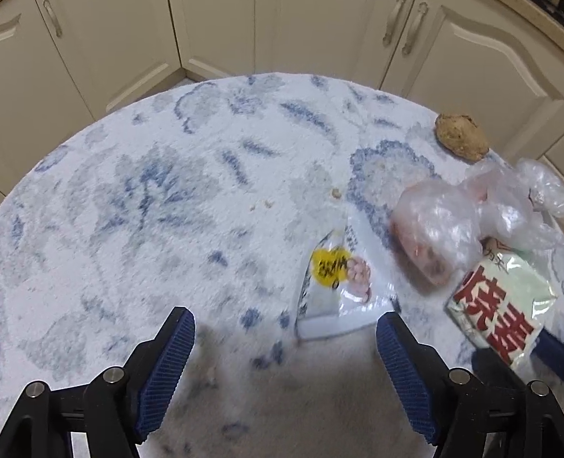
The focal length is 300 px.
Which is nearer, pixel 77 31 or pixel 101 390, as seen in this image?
pixel 101 390

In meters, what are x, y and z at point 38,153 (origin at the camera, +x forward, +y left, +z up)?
(0.772, 0.825, 0.266)

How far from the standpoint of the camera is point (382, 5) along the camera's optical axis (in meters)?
0.470

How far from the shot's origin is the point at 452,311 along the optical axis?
0.452 ft

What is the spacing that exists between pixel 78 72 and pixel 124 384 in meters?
1.043

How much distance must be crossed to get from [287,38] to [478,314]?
79.1 cm

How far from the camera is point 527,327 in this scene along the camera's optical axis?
0.111m

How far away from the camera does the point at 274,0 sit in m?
0.606

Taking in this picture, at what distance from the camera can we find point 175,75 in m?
1.082

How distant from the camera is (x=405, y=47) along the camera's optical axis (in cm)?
52.0

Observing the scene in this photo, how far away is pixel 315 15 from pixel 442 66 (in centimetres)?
31.1

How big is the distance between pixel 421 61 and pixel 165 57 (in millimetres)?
923

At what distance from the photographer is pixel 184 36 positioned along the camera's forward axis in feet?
3.020

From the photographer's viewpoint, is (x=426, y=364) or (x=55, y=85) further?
(x=55, y=85)

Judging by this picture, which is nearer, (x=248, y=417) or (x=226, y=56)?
(x=248, y=417)

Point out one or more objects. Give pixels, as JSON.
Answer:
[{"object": "small white packet", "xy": [339, 284]}, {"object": "round table", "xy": [98, 198]}]

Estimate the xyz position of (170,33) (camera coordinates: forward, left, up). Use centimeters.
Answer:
(91.8, 41.4, 73.3)

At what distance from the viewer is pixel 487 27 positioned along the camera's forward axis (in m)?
0.364
